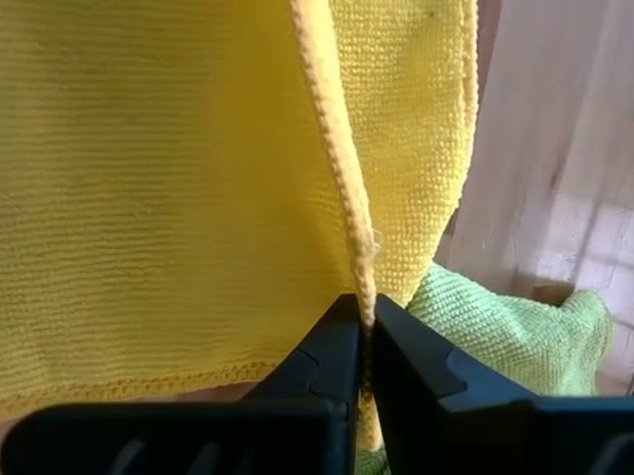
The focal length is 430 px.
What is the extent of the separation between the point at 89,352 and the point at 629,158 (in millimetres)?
201

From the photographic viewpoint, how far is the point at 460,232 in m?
0.148

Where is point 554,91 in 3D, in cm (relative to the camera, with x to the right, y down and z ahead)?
(8.3, -5.1, 14.7)

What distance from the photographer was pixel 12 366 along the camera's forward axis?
102 mm

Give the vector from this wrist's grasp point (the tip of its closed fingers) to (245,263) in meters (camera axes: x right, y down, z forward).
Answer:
(-0.031, -0.012, 0.004)

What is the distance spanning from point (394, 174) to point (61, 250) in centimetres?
8.4

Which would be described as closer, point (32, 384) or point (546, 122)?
point (32, 384)

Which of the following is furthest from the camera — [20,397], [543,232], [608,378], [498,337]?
[608,378]

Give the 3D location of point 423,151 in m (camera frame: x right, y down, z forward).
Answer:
(0.029, -0.023, 0.115)

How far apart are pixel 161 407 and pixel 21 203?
0.084 meters

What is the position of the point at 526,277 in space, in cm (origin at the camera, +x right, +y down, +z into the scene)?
(8.2, 1.6, 16.5)

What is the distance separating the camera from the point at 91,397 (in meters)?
0.108

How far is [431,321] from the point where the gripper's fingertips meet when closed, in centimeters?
2.8

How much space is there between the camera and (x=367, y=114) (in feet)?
0.378

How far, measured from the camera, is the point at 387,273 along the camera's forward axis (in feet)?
0.379

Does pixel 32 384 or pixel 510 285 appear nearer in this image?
pixel 32 384

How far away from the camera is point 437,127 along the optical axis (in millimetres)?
115

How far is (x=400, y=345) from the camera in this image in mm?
76

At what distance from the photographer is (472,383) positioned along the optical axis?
0.062m

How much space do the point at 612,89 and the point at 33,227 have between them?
0.191 meters

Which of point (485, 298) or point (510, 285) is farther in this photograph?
point (510, 285)

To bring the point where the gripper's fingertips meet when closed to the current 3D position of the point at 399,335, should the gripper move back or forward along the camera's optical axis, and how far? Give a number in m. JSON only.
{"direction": "back", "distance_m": 0.029}

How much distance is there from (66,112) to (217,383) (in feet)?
0.249

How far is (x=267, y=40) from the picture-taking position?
10.1cm

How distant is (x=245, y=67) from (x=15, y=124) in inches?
2.05

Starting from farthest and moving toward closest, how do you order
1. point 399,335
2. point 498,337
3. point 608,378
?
1. point 608,378
2. point 498,337
3. point 399,335

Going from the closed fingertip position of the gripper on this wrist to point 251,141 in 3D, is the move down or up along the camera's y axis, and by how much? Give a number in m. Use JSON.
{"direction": "up", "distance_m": 0.043}
